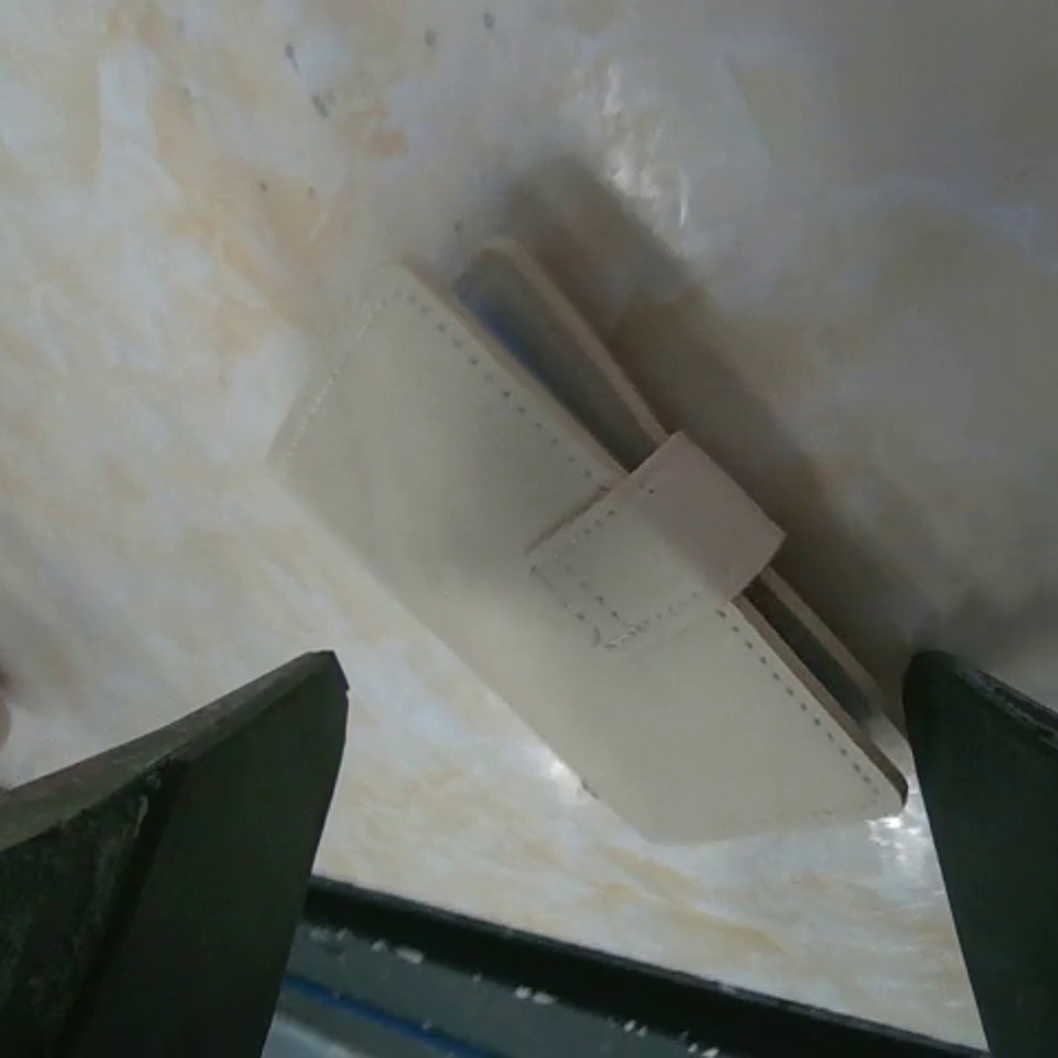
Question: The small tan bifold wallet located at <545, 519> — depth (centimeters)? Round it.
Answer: 14

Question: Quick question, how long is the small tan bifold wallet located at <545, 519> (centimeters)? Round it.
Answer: 11

